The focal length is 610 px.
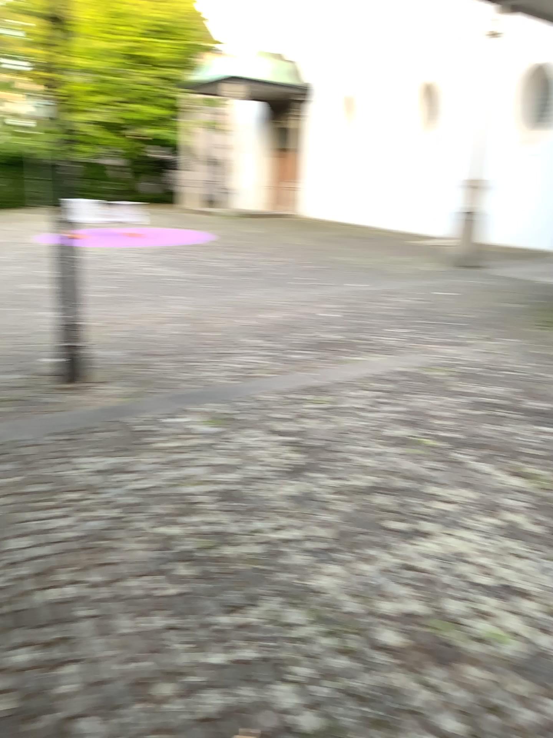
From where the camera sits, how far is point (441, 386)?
15.1 feet

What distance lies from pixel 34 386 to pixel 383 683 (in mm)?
3580

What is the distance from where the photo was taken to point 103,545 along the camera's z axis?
2557 mm

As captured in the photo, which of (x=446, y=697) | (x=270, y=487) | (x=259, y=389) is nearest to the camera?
(x=446, y=697)

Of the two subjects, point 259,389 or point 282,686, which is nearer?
point 282,686

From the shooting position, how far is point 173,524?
2.72m

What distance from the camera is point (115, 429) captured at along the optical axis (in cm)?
377

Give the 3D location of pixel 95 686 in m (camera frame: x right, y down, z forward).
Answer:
(-0.54, 0.95, 1.83)

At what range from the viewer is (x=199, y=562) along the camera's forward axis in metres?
2.45

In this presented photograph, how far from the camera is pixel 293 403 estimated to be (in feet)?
13.9

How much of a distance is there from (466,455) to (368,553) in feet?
3.93

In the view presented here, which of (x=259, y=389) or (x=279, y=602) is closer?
(x=279, y=602)

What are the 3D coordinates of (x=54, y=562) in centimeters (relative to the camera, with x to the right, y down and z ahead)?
(-88, 77, 243)

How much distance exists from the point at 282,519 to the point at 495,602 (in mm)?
967

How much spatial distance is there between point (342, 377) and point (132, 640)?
3.03 metres

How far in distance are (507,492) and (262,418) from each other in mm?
1582

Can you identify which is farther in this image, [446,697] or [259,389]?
[259,389]

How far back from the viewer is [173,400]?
4.27 meters

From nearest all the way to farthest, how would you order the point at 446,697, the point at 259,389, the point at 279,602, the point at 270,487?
the point at 446,697, the point at 279,602, the point at 270,487, the point at 259,389

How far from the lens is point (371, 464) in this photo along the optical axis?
3350 mm

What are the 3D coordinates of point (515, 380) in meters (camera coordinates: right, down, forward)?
(1.84, 0.11, 4.74)

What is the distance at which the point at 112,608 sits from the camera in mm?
2172

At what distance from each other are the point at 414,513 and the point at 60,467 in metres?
1.84
